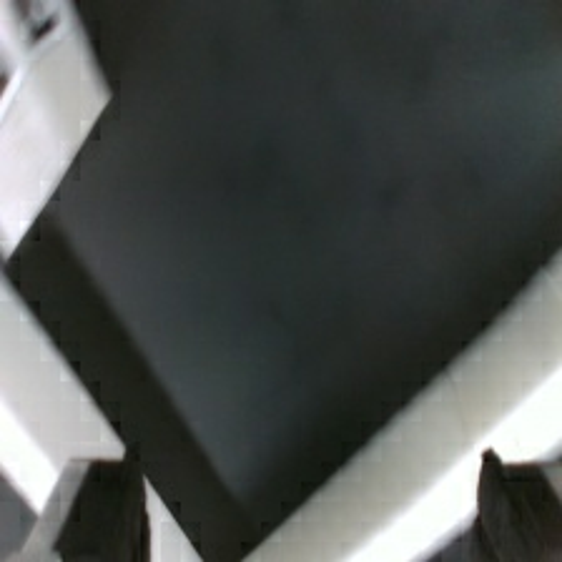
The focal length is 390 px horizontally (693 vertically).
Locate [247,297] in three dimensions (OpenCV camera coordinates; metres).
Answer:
(-0.018, 0.006, 0.188)

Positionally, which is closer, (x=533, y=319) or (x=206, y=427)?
(x=533, y=319)

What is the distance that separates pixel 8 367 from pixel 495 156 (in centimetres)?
21.8

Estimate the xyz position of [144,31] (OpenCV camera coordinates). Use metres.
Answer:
(-0.055, -0.054, 0.155)

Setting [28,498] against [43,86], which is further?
[28,498]

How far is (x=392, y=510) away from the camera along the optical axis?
18.5 cm

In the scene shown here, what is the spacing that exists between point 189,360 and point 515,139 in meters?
0.158

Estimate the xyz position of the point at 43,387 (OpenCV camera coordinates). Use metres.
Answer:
(-0.113, 0.029, 0.186)

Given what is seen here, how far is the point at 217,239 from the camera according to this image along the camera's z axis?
180 millimetres

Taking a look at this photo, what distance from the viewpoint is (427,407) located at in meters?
0.196

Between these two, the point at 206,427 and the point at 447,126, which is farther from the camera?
the point at 206,427

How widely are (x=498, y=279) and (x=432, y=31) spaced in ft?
0.245

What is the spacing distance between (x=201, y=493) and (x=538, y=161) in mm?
190

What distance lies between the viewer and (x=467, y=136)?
16.6 cm

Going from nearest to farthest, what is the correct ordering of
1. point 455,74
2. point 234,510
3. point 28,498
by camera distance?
point 455,74 → point 28,498 → point 234,510

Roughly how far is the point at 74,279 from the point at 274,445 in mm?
109

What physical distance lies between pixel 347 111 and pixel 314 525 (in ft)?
0.406

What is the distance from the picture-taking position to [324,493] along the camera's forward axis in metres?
0.217

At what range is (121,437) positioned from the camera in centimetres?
21.2

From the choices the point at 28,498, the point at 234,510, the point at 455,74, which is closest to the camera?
the point at 455,74

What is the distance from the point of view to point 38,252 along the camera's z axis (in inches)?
7.16

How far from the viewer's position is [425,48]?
0.156 m

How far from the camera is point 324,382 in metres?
0.202
